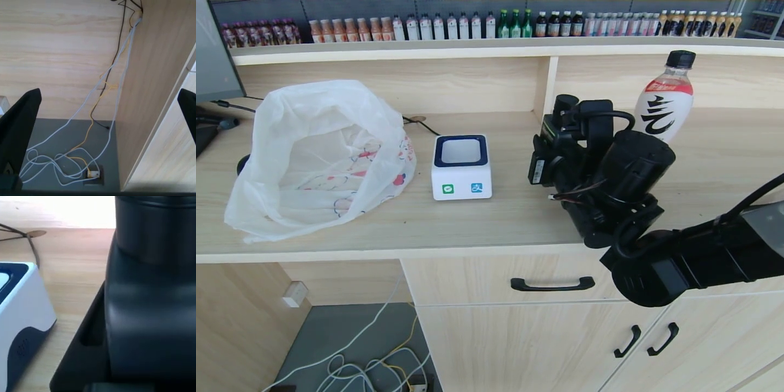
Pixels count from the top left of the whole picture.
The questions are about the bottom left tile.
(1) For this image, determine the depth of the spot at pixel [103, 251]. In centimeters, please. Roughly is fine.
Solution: 38 centimeters.
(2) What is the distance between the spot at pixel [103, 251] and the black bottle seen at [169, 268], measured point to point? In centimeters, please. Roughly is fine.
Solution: 33 centimeters.
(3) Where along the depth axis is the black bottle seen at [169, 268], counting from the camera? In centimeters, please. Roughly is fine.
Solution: 6 centimeters.
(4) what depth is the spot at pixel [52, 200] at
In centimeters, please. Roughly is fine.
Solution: 48 centimeters.
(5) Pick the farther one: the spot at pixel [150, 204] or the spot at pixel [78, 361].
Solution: The spot at pixel [78, 361].
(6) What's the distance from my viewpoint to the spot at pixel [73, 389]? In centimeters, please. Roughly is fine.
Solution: 7 centimeters.
